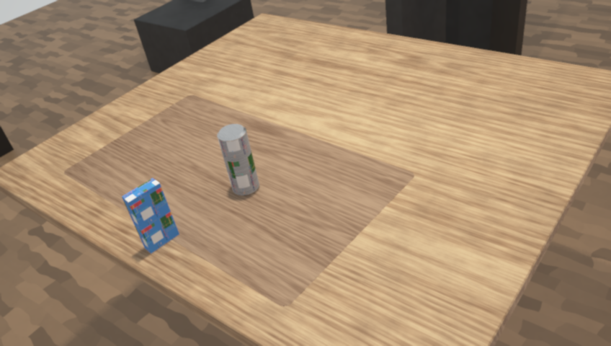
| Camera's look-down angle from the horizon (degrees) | 37 |
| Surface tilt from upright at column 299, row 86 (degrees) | 90 |
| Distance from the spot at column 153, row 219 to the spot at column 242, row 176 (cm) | 18.0 |
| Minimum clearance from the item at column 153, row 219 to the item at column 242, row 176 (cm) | 13.2 |
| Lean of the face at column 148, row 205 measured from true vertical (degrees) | 0 |
